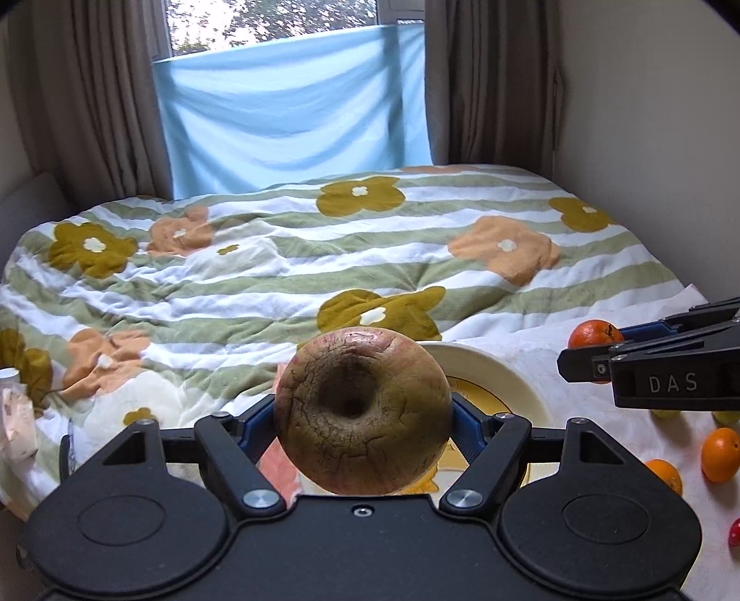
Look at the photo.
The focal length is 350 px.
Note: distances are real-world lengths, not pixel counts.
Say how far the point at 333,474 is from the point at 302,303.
Roughly 62.4 cm in a straight line.

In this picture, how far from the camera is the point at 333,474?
10.9 cm.

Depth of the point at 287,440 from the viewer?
11.6 cm or so.

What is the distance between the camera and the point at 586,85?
Close to 86.4 cm.

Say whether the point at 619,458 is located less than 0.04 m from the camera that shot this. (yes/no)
No.

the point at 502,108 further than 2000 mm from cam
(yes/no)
No.

